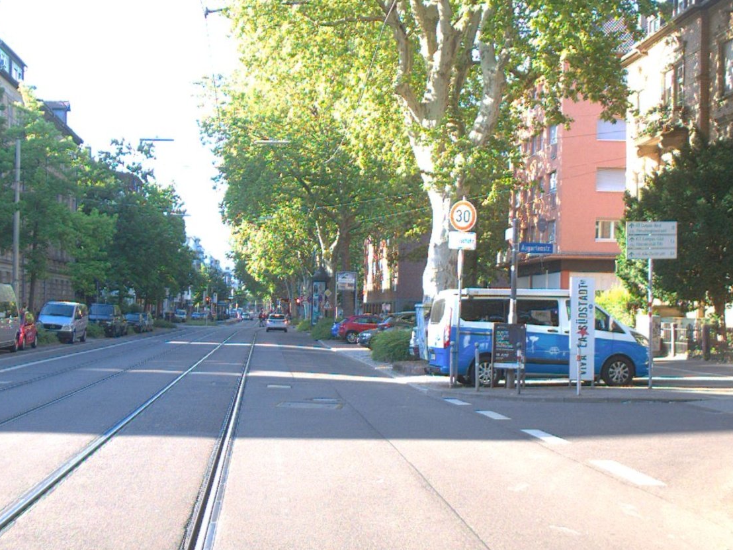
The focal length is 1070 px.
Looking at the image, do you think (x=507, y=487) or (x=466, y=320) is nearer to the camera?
(x=507, y=487)

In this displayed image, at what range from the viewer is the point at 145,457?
11046mm

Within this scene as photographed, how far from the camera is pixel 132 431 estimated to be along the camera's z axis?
13.4 metres

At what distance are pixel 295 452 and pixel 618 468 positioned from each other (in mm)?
3373

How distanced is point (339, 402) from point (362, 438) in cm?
563

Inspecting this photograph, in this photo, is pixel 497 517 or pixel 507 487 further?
pixel 507 487

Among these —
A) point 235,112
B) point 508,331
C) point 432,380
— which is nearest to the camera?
point 508,331

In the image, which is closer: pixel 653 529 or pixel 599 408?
pixel 653 529

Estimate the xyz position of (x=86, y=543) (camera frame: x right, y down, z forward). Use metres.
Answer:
(-1.83, 1.67, 6.83)

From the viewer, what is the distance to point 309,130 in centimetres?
6437

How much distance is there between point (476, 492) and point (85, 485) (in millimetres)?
3440

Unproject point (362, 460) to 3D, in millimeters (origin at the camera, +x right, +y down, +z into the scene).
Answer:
(-45, 1843, 11132)

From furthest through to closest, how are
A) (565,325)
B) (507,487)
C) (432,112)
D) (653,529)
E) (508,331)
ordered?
(432,112) → (565,325) → (508,331) → (507,487) → (653,529)

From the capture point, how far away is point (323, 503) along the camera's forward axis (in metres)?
8.40

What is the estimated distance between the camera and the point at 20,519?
308 inches

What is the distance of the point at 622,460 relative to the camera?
11381 mm

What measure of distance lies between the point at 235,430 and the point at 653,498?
6157 mm

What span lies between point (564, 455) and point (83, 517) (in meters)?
5.73

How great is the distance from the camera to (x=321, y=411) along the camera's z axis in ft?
54.7

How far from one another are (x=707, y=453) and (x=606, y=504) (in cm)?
404

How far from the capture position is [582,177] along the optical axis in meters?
63.5

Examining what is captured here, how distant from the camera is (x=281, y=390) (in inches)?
832

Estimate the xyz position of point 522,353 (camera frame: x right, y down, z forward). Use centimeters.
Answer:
(294, 142, 2045)
